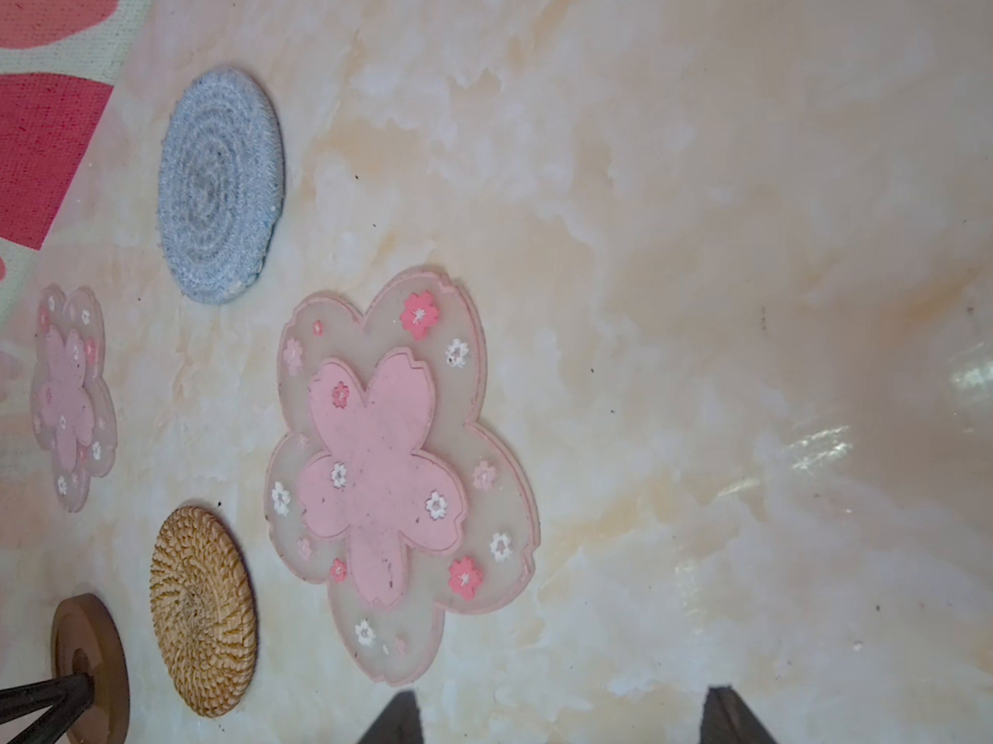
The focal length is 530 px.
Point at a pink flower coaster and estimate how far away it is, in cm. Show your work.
Position in the image: (399, 497)
Endpoints: (335, 296), (439, 642)
Apparent size = √((439 - 335)² + (642 - 296)²) = 361 px
Actual size ≈ 13.8 cm
Depth = focal length · actual size / apparent size = 530 · 13.8 / 361 = 20.3 cm
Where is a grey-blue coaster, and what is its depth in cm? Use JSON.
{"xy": [222, 142], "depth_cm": 25.1}
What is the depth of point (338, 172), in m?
0.218
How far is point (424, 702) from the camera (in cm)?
20.6
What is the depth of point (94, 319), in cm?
34.8
